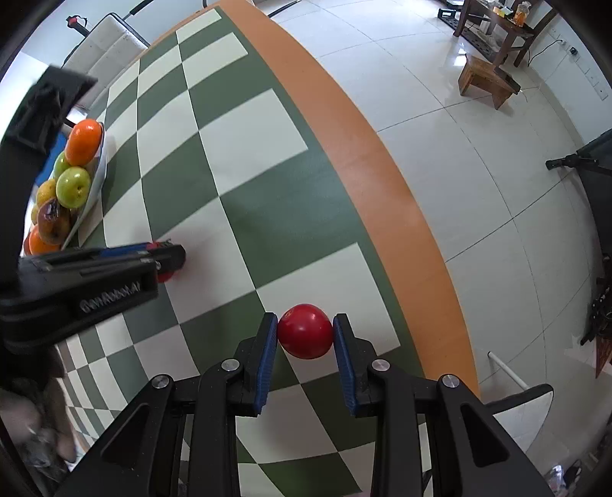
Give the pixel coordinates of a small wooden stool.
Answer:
(488, 78)

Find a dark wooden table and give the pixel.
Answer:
(497, 23)

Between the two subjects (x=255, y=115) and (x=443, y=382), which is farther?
(x=255, y=115)

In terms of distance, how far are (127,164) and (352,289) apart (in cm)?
27.9

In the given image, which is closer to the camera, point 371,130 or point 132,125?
point 371,130

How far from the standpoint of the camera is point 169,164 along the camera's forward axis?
0.615ft

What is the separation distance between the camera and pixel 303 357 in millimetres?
125

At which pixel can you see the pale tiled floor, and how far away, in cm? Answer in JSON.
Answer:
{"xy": [477, 161], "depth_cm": 76.0}

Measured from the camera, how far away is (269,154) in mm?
167

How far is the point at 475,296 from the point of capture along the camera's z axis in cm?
75.0

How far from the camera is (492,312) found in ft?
2.38

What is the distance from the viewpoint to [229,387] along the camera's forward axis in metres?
0.08

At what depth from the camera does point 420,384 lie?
0.270 feet

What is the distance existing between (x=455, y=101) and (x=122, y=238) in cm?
133.4

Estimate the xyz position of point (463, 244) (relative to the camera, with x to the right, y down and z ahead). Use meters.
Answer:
(0.624, -0.061, 0.773)

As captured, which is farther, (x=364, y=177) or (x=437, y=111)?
(x=437, y=111)

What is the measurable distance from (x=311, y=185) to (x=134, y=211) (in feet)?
0.61

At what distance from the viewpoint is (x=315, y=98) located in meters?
0.16

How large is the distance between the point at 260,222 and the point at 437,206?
85.9 centimetres

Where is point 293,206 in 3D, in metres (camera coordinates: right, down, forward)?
(-0.007, -0.037, 0.163)
